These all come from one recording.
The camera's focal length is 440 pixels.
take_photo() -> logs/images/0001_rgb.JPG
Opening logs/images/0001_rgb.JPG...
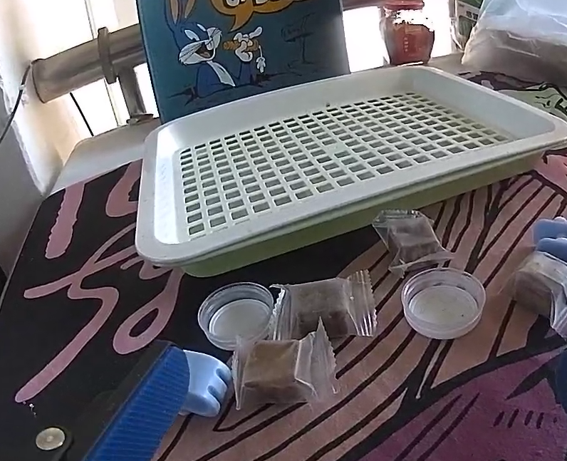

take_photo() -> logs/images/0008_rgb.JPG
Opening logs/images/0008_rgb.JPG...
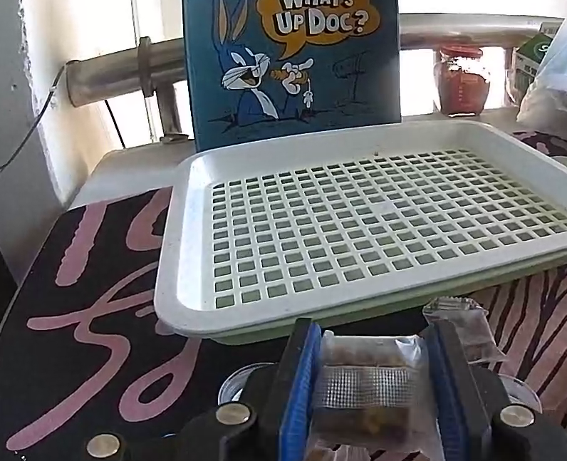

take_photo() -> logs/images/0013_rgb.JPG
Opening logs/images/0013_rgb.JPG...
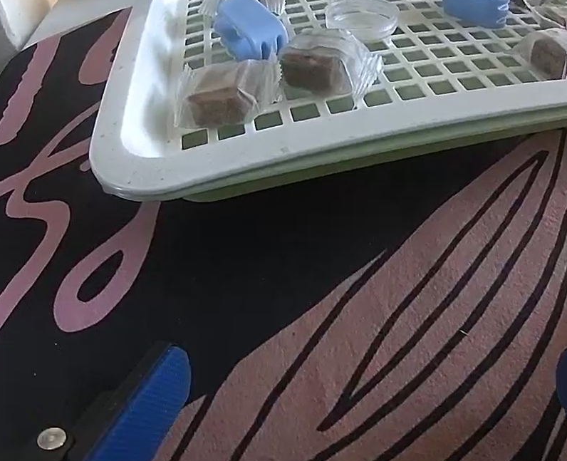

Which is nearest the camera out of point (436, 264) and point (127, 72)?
Point (436, 264).

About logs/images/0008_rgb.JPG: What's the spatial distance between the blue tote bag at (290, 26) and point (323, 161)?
180 mm.

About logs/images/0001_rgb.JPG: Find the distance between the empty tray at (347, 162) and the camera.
339 mm.

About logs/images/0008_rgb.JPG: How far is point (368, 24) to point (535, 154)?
257 mm.

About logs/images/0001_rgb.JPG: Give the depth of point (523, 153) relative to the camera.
257 mm.

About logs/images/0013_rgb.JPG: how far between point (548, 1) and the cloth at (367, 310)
255 mm.

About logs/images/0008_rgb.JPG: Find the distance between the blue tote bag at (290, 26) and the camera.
475 mm.

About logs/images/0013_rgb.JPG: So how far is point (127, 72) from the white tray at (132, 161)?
66 mm.

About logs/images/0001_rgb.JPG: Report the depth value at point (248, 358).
189 mm.

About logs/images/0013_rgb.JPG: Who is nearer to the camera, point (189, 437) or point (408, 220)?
Point (189, 437).

